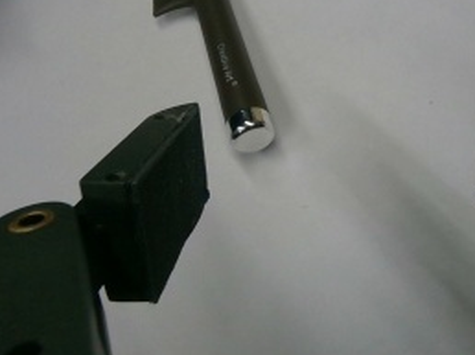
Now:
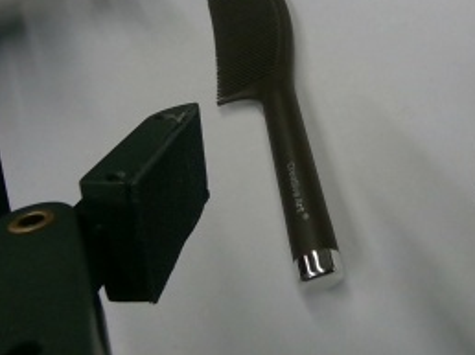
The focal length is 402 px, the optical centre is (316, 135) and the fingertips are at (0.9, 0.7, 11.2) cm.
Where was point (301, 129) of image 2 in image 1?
[231, 20]
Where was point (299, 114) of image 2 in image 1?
[229, 9]
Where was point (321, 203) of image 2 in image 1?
[250, 75]
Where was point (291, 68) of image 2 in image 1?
out of view
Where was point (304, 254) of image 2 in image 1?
[234, 114]
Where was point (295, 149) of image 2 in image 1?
[225, 34]
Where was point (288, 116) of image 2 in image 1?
[217, 8]
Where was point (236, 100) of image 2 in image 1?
[171, 10]
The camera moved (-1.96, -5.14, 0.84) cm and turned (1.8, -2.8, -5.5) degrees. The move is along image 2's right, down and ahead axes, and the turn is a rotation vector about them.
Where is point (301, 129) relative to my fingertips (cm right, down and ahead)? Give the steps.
Match in image 1: (231, 20)
Lens distortion: small
Without the rotation = (231, 20) rotated by (-1.8, 2.8, 5.5) degrees = (263, 28)
Shift in y = 28 - 129 = -101 px
Pixels from centre = 28 - 135 = -107 px
Depth = (focal length · move down - pixels from centre · move ahead) / shift = (402 · (-5.14) - (-107) · 0.84) / (-101) = (-2066.28 - (-89.88)) / (-101) = -1976.4 / (-101) = 19.6 cm
Right of the camera = (x - centre x) · depth / focal length = (301 - 316) · 19.6 / 402 = -0.7 cm
Down from the camera = (y - centre y) · depth / focal length = (129 - 135) · 19.6 / 402 = -0.3 cm
From the fingertips = (right, down, depth) - fingertips = (-0.7, -0.3, 19.6) - (0.9, 0.7, 11.2) = (-1.6, -1.0, 8.4) cm
Between the fingers? no
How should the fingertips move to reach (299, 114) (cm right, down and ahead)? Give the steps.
Match in image 1: (229, 9)
Lens distortion: small
Without the rotation = (229, 9) rotated by (-1.8, 2.8, 5.5) degrees = (262, 17)
Shift in y = 17 - 114 = -97 px
Pixels from centre = 17 - 135 = -118 px
Depth = (focal length · move down - pixels from centre · move ahead) / shift = (402 · (-5.14) - (-118) · 0.84) / (-97) = (-2066.28 - (-99.12)) / (-97) = -1967.16 / (-97) = 20.3 cm
Right of the camera = (x - centre x) · depth / focal length = (299 - 316) · 20.3 / 402 = -0.9 cm
Down from the camera = (y - centre y) · depth / focal length = (114 - 135) · 20.3 / 402 = -1.1 cm
From the fingertips = (right, down, depth) - fingertips = (-0.9, -1.1, 20.3) - (0.9, 0.7, 11.2) = (-1.8, -1.8, 9.1) cm
Between the fingers? no
